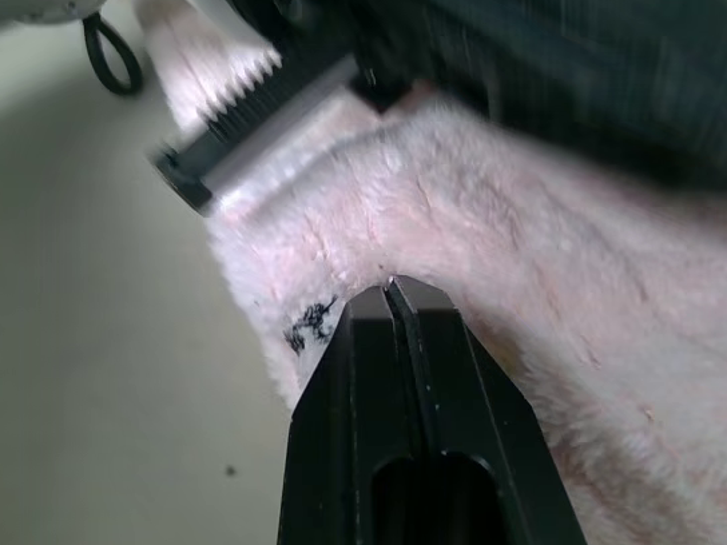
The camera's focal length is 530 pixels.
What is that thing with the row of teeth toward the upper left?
It is a black, comb-like toothed piece, perhaps a hair clipper guard or a comb.
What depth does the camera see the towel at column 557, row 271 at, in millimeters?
91
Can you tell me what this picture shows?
A black gripper points at a fluffy pale pink cloth on a plain light surface, with a black comb-like toothed item and a large dark object lying near the top.
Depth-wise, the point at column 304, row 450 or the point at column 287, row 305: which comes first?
point at column 304, row 450
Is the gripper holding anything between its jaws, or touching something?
Nothing clearly held; jaws at the fluffy fabric
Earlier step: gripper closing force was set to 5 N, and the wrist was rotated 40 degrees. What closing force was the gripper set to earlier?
5 N
